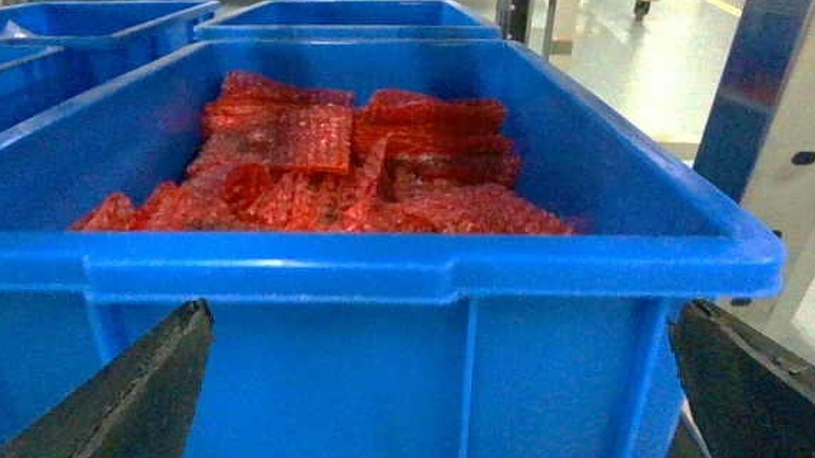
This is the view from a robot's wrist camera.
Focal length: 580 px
- the steel post at <778, 47> lateral position vs fingertips: 17.6 cm to the right
- forward reach from the gripper tips to the steel post at <778, 47>: 19.8 cm
